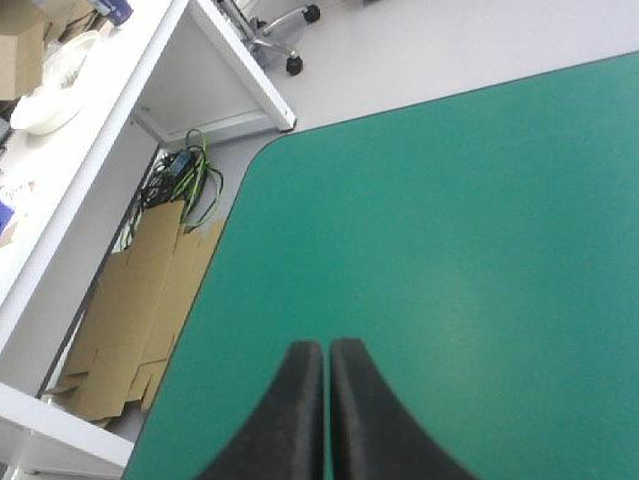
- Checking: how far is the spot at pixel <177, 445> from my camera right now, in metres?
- 0.357 metres
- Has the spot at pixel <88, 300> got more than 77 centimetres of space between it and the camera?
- Yep
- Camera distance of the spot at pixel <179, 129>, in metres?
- 2.187 metres
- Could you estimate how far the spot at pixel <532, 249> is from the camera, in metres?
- 0.310 metres
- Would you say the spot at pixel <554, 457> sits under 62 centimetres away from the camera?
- Yep
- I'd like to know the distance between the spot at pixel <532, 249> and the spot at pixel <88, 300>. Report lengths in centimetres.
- 179.0 centimetres
